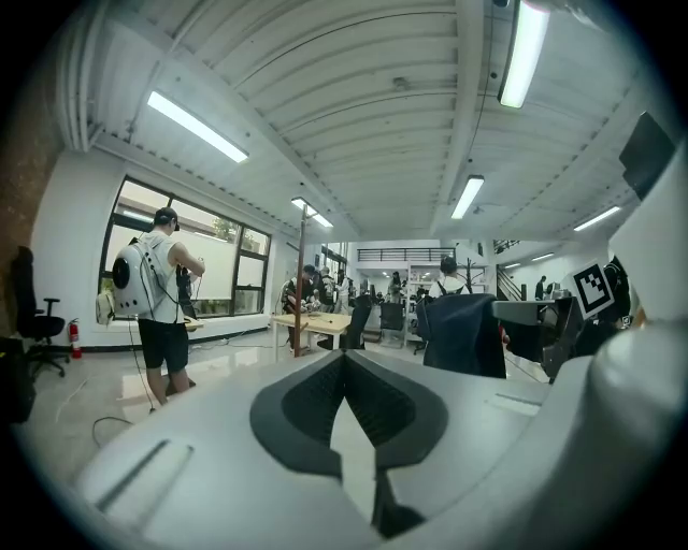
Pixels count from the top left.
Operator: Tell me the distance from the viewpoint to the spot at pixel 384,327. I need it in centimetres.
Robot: 325.8 centimetres.
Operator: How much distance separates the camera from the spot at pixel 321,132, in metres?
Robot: 1.454 metres.
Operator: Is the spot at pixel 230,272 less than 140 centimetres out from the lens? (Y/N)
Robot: N.
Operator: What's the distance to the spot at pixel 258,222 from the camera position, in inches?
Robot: 144.1 inches.
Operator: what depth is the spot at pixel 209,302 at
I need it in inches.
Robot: 112.3 inches.
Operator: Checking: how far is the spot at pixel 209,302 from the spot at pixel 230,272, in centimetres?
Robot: 81.3 centimetres.
